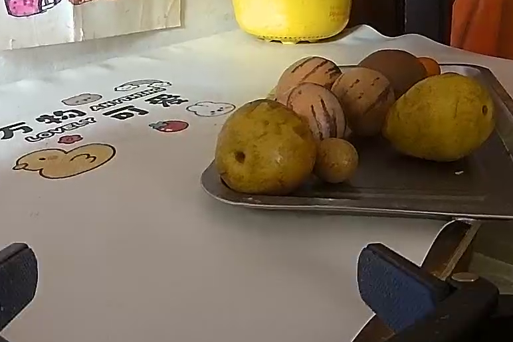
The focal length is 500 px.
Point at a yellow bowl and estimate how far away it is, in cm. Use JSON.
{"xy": [287, 2], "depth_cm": 64.1}
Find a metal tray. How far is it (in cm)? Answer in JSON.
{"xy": [490, 195], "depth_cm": 23.3}
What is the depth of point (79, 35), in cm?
60.0
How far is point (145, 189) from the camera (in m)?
0.290
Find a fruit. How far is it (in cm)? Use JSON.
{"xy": [351, 116], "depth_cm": 32.7}
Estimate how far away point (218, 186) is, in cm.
26.1
